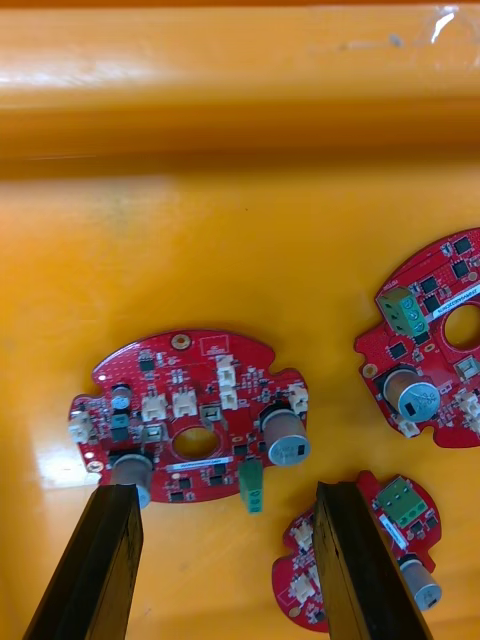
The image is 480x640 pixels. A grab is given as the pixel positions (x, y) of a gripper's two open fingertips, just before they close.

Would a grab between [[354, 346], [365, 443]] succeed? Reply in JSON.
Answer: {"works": false, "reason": "misses"}

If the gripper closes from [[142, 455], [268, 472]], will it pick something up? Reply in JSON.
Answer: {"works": false, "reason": "misses"}

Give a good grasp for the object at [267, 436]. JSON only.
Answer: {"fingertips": [[225, 432], [340, 411]]}

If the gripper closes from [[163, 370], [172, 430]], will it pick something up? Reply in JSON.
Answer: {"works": true}

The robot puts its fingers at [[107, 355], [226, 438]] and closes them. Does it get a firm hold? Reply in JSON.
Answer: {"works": false, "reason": "blocked"}

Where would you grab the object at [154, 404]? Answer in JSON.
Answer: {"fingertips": [[166, 369], [172, 429]]}

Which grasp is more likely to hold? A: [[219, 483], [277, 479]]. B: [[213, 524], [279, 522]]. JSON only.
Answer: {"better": "A", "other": "misses"}

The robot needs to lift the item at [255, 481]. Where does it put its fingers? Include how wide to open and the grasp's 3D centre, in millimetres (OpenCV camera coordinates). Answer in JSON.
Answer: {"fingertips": [[212, 485], [284, 477]], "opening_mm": 31, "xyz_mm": [8, 73, 168]}

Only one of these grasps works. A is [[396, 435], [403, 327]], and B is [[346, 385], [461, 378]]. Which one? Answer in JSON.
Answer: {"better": "B", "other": "blocked"}

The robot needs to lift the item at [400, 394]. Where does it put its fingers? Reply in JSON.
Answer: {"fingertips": [[363, 413], [447, 354]]}

